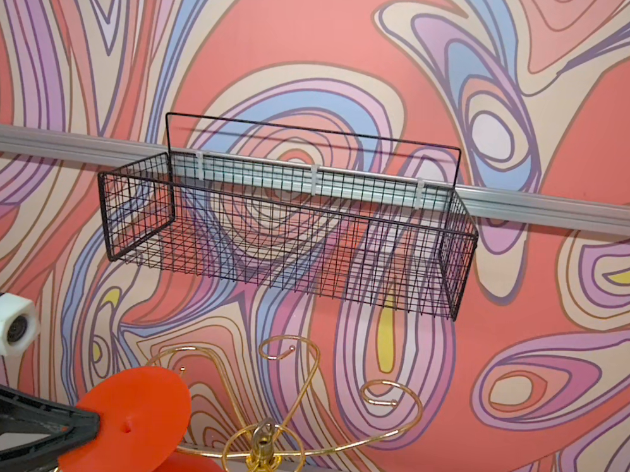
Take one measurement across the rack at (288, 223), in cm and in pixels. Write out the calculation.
Physical size ≈ 21.9 cm
Edges: (274, 285), (302, 126)
Size in the image = √((302 - 274)² + (285 - 126)²) = 161 px
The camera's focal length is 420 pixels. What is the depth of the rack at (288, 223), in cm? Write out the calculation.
Distance from the camera = focal length · physical size / size in the image = 420 · 21.9 / 161 = 57.1 cm
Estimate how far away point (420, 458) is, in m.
0.717
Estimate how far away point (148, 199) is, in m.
0.615
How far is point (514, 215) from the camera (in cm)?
54.4
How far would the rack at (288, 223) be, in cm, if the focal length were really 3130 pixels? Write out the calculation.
Distance from the camera = focal length · physical size / size in the image = 3130 · 21.9 / 161 = 425.8 cm
